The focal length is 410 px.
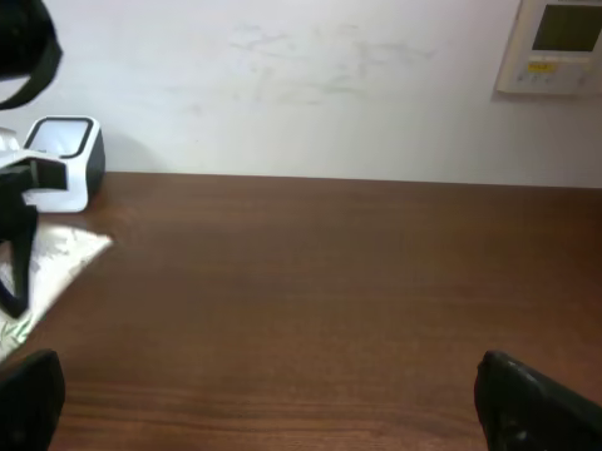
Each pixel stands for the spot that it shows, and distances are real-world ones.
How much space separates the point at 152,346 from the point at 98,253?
0.502 feet

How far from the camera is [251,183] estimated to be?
60.3 cm

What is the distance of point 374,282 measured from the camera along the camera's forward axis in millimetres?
417

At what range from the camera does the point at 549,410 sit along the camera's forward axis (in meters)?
0.074

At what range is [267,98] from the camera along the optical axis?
22.66 inches

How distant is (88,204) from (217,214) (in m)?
0.170

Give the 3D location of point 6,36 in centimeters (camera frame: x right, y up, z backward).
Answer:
(-17.7, 11.4, -22.8)

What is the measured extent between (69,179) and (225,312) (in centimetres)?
27.1

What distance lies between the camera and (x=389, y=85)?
1.918 ft

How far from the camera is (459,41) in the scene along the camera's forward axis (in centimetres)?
56.5

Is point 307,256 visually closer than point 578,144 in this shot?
Yes

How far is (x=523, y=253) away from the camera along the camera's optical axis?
49.6cm

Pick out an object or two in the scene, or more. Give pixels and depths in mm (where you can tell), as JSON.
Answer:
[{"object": "wall panel", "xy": [575, 45], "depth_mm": 577}, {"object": "pouch", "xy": [53, 266], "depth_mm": 340}, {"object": "scanner", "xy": [54, 158]}]

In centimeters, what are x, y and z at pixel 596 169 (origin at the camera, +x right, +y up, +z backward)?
(46.7, 8.9, -68.7)

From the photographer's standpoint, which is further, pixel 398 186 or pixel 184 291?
pixel 398 186

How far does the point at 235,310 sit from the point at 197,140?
32.5 centimetres

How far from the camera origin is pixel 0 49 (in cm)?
22.7

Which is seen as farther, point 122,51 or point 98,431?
point 122,51
